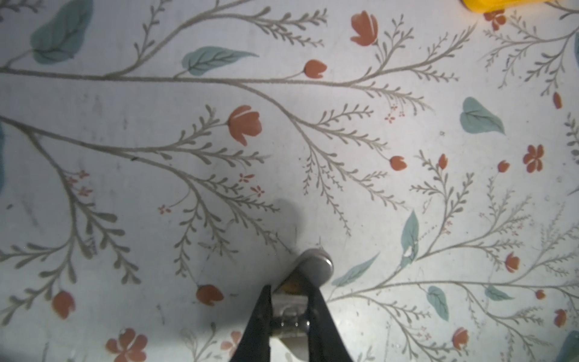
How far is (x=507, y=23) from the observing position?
11.5 centimetres

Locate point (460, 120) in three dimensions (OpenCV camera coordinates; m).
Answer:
(0.095, -0.032, 0.113)

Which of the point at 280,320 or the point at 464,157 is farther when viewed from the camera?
the point at 464,157

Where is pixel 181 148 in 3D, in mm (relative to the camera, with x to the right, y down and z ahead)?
(-47, -13, 89)

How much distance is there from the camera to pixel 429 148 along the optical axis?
110mm

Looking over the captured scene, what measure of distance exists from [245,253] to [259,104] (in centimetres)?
6.5

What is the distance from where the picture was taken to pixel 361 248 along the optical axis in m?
0.106

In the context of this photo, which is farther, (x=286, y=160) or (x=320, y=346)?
(x=286, y=160)

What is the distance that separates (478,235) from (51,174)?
211mm

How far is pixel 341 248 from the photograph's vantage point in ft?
0.340

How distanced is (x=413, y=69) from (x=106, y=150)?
0.148m

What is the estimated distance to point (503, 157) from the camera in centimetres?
11.9

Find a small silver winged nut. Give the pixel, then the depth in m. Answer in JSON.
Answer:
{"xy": [314, 266], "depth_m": 0.101}

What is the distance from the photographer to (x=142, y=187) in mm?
87

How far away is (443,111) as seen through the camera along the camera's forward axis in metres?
0.111

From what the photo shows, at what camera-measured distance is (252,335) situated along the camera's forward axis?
2.58 inches

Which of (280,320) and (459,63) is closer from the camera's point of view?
(280,320)

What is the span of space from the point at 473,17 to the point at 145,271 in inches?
8.06
